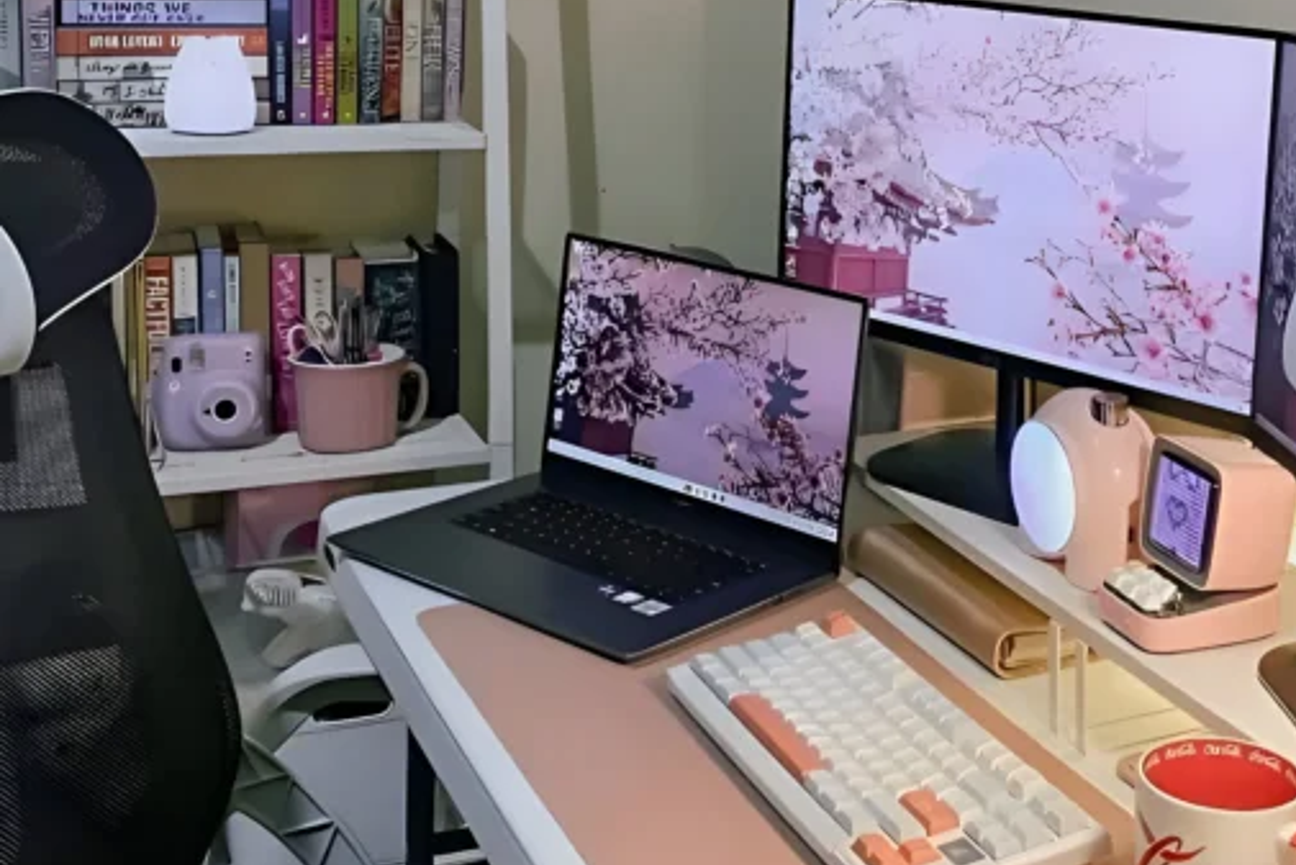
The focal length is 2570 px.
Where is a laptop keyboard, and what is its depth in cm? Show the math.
Location: (612, 548)
Opposite edges: (458, 517), (755, 576)
Size in pixels = sqrt((755 - 458)^2 + (576 - 517)^2) = 303 px
Actual size: about 20.8 cm
Depth = focal length * actual size / size in pixels = 2570 * 20.8 / 303 = 176.4 cm
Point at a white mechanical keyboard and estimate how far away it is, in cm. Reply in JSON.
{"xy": [884, 773], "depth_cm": 141.5}
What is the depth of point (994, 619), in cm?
160.0
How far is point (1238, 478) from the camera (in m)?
1.487
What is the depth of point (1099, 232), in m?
1.662
